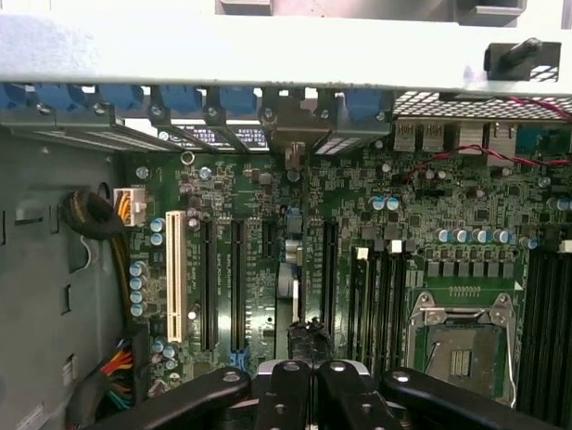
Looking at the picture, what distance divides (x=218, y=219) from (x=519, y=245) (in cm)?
20.7

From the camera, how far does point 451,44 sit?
92mm

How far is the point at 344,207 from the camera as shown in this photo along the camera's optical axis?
0.245 metres

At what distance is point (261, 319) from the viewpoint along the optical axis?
250mm

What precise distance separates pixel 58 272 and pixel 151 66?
0.454 feet

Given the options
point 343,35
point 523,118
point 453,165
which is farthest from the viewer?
point 453,165

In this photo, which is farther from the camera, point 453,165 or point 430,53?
point 453,165

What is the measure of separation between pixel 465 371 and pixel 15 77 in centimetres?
29.2

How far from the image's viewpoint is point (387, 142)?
0.236 meters

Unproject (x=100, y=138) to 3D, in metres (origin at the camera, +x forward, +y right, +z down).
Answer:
(0.167, -0.085, -0.035)

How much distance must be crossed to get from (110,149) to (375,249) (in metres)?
0.172

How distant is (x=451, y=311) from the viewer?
24.9 centimetres

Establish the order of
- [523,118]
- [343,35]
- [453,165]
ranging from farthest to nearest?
[453,165]
[523,118]
[343,35]

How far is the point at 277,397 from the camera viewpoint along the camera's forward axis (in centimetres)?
8.8

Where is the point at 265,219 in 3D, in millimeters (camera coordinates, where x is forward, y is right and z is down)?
(244, -14, 3)

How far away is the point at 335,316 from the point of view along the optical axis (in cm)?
24.8

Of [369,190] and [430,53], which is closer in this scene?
[430,53]

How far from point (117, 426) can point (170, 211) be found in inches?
7.01

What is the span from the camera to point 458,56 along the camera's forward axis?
9.2 centimetres

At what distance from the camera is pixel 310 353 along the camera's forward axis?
130 mm

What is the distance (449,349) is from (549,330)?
72mm

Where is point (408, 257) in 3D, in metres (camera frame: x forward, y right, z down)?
(0.233, 0.079, 0.027)

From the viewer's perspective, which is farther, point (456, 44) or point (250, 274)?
point (250, 274)
